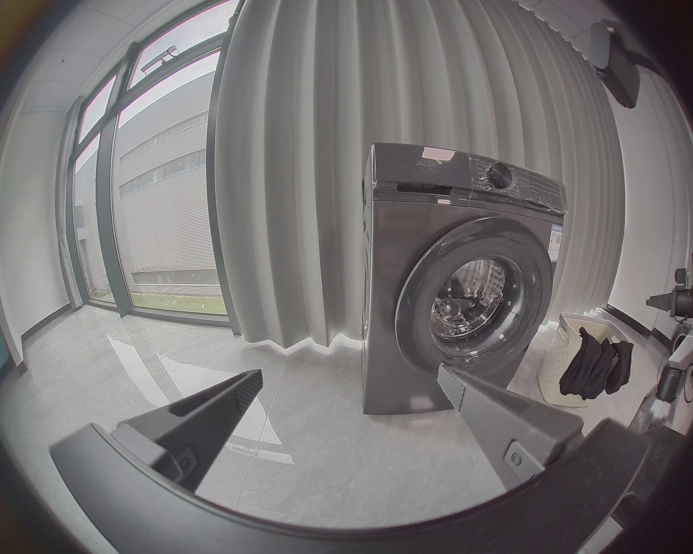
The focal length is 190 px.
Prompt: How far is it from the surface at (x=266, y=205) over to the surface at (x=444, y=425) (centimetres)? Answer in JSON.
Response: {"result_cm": 110.5}

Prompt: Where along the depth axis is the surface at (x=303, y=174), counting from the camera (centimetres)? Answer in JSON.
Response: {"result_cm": 71.0}

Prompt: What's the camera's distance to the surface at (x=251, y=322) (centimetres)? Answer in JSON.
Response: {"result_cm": 93.5}

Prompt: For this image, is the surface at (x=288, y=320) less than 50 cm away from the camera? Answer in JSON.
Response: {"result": false}

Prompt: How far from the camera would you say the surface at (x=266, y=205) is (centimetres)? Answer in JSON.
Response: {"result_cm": 71.0}

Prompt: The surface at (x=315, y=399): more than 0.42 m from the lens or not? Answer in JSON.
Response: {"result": true}

